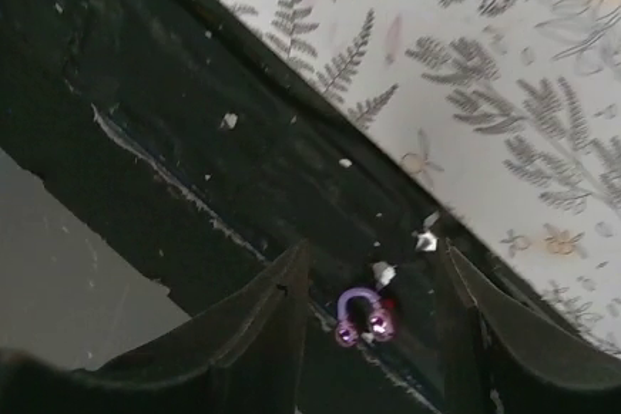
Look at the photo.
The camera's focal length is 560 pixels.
1. Is the gripper lined up with the glossy purple earbud seen at 381,323 to within 4 centimetres?
No
2. How much farther forward along the approach axis is the glossy purple earbud seen at 381,323 than the fingertips? In centimetres, please.
2.9
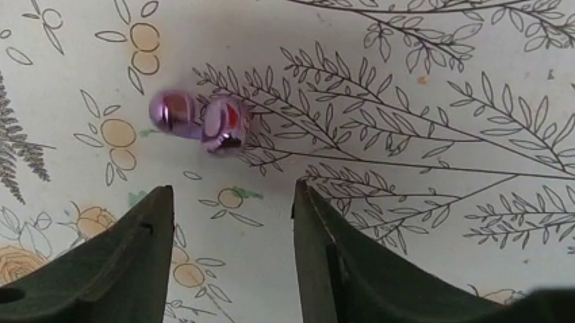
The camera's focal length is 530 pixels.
3. Is the gripper lined up with the earbud seen at 225,126 to within 2.3 centimetres?
Yes
4. How much farther forward along the approach axis is the earbud seen at 225,126 than the fingertips? In centimetres, please.
1.9
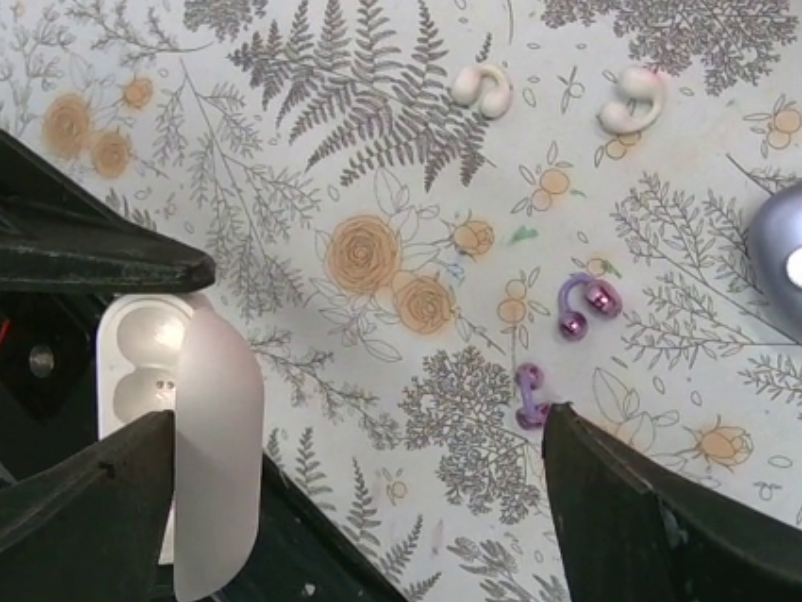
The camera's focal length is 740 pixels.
5. How much farther forward along the approach axis is the purple earbud seen at 602,297 than the fingertips? In centimetres, please.
13.0
